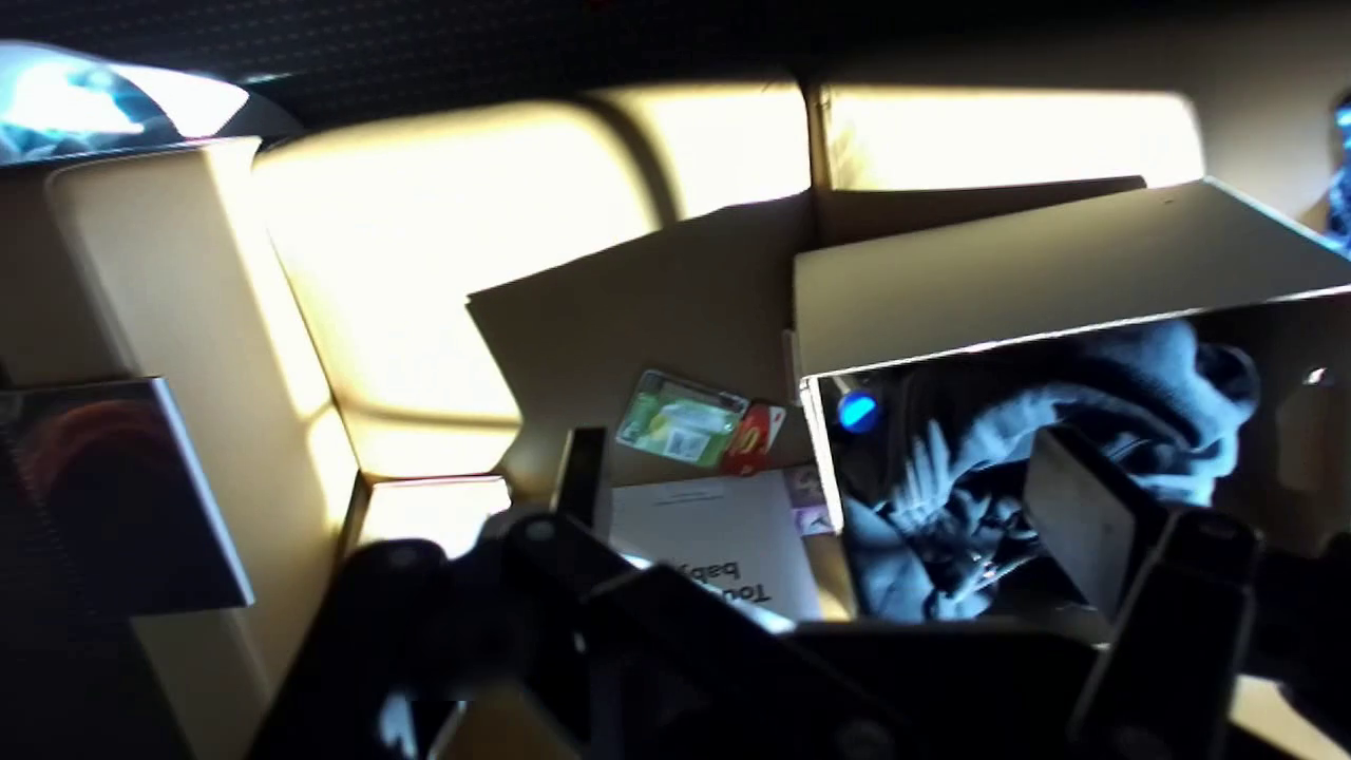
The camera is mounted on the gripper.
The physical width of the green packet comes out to 12.2 cm.
